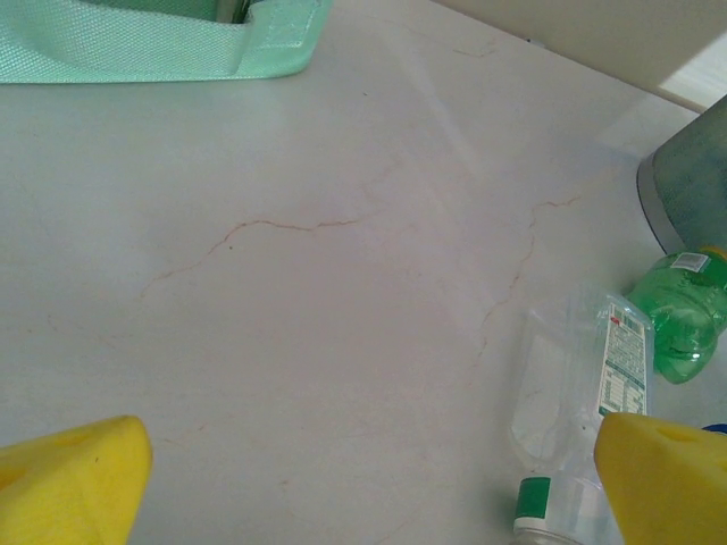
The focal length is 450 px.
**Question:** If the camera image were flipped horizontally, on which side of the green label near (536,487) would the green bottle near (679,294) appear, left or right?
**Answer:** left

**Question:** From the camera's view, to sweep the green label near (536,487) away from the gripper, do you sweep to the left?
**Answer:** no

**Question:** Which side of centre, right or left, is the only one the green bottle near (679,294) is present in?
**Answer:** right

